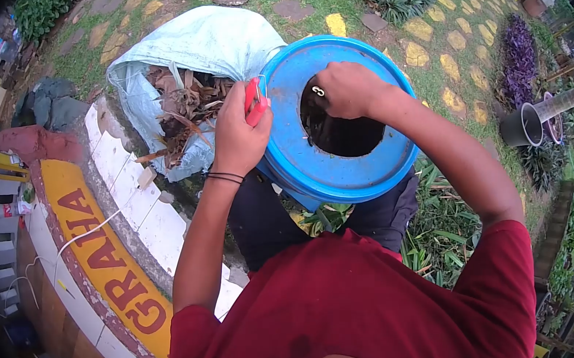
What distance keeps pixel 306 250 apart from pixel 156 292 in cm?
93.4

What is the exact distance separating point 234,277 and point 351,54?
0.949m

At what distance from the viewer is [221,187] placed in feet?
0.990

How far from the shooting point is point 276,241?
1.890ft

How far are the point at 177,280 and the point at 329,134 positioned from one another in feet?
1.778

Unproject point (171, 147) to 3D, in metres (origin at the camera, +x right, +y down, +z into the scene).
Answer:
(-0.344, -0.091, 0.603)

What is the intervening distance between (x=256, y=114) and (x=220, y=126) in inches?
2.36

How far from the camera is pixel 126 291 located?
0.720 metres

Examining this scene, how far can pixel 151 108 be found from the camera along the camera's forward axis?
559 mm

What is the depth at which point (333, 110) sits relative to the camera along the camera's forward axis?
1.033 ft

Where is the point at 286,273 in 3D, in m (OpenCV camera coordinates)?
(-0.002, 0.166, 0.372)

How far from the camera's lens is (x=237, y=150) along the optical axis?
29.9 cm

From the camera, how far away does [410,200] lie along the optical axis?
1.914 ft

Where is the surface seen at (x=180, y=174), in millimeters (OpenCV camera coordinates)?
(-328, -11, 639)

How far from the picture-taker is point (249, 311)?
0.291 meters

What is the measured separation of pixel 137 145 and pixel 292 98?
107.1 cm

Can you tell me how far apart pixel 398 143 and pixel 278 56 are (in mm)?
262

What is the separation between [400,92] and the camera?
24.8cm
